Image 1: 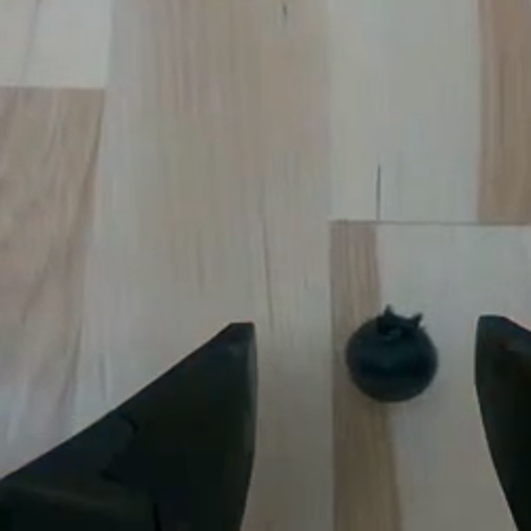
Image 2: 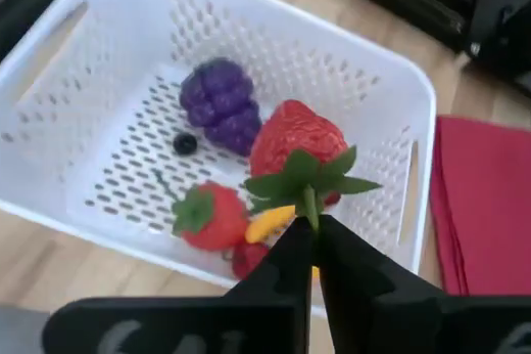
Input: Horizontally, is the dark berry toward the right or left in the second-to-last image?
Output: right
